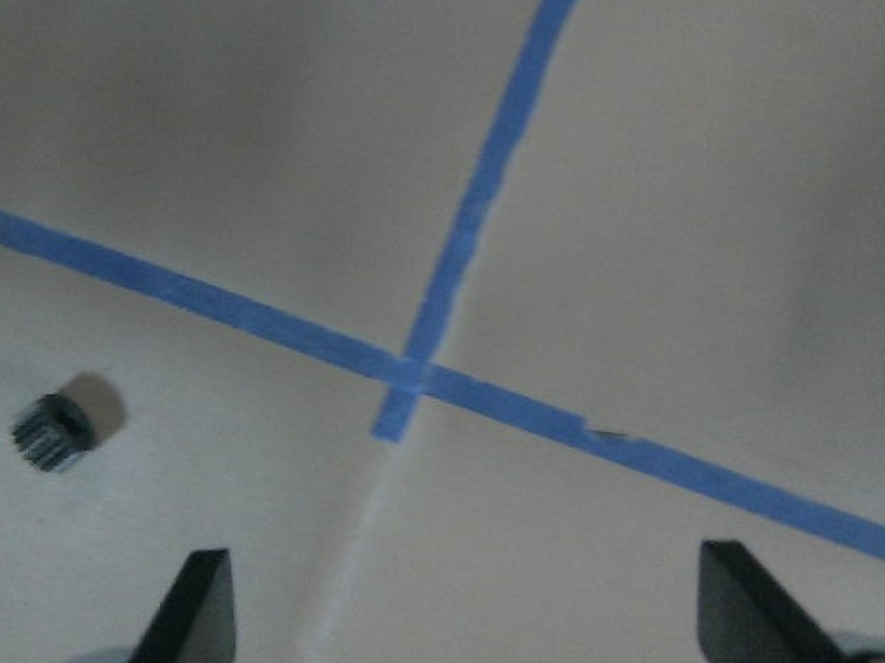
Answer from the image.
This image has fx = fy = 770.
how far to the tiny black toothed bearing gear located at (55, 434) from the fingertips From the end effector fingertips to the tiny black toothed bearing gear located at (55, 434) it is 14.2 cm.
